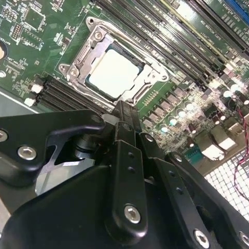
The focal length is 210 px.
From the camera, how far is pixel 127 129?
0.12 metres

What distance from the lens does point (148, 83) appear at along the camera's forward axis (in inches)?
8.91

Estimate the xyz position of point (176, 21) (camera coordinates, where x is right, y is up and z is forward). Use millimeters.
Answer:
(48, 96, 194)

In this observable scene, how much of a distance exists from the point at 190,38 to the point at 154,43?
0.03 metres

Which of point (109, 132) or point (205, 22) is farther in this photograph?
point (205, 22)

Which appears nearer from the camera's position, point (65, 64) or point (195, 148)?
point (65, 64)

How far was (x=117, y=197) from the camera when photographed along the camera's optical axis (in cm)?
6.6

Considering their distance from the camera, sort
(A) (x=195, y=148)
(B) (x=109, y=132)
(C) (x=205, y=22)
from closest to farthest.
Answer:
(B) (x=109, y=132) < (C) (x=205, y=22) < (A) (x=195, y=148)

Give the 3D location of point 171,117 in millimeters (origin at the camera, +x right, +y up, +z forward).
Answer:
(57, 9, 254)

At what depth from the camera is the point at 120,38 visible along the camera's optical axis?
7.81 inches

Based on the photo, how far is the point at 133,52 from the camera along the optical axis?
0.21 metres

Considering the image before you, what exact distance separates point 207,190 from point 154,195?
32 millimetres

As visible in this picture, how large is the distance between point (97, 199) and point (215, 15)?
19.2 centimetres

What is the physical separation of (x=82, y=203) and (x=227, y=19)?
0.688 feet

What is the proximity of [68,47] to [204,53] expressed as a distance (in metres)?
0.14

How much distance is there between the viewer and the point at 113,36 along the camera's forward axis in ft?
0.65

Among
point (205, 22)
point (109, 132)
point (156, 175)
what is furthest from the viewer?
point (205, 22)

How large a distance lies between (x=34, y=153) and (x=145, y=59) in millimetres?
173

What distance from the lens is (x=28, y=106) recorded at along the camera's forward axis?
23.9 cm

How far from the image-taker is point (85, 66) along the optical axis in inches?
8.31

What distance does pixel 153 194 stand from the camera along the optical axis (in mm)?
85

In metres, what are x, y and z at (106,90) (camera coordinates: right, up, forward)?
(-0.019, 0.038, 0.226)

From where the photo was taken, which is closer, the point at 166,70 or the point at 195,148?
the point at 166,70
